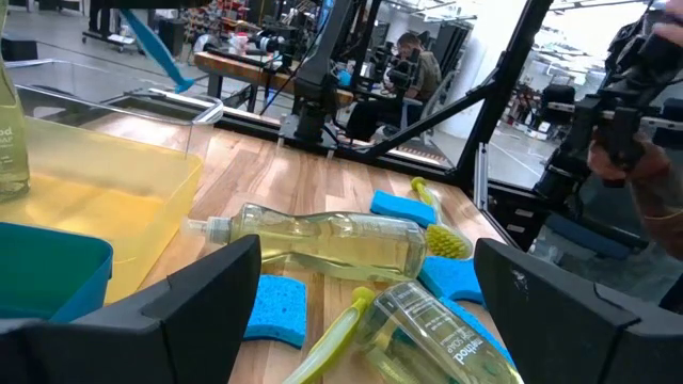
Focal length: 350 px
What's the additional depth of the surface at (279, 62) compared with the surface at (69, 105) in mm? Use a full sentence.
The camera's distance to the surface at (279, 62) is greater than its distance to the surface at (69, 105) by 1365 millimeters.

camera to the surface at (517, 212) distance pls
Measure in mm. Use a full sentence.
As far as I can tell, the surface at (517, 212) is 875 millimeters from the camera.

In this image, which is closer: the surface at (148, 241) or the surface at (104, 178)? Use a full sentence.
Between the surface at (148, 241) and the surface at (104, 178), the one that comes first in depth is the surface at (148, 241).

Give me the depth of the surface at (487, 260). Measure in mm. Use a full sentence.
The range from the camera to the surface at (487, 260) is 101 millimeters.

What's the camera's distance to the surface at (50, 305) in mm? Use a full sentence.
From the lens, the surface at (50, 305) is about 263 millimeters away.

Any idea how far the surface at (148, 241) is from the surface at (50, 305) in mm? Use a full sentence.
Between the surface at (148, 241) and the surface at (50, 305), the distance is 80 millimeters.

